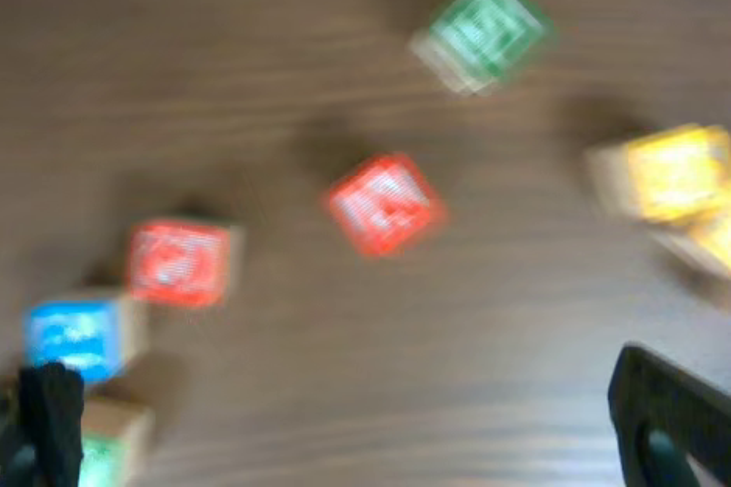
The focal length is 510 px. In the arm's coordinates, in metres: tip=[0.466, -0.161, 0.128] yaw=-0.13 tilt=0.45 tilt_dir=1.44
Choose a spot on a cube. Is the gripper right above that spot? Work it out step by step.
Cube: at (473, 45)
Where the gripper would land: (327, 281)
Error right in the image: about 0.055 m
Error up in the image: about 0.096 m
Image right, in the arm's axes = (cos(yaw), sin(yaw)) = (cos(-0.13), sin(-0.13)) = (0.992, -0.130)
Image up, in the arm's axes = (-sin(yaw), cos(yaw)) = (0.130, 0.992)
Move = error right * image right + error up * image up = 0.055 * (0.992, -0.130) + 0.096 * (0.130, 0.992) = (0.067, 0.088) m
Target = tip + move = (0.466, -0.161) + (0.067, 0.088) = (0.533, -0.073) m
Length of the move = sqrt(0.067^2 + 0.088^2) = 0.111 m
Lined up (within 0.02 m)? 0.111 >= 0.02, so no
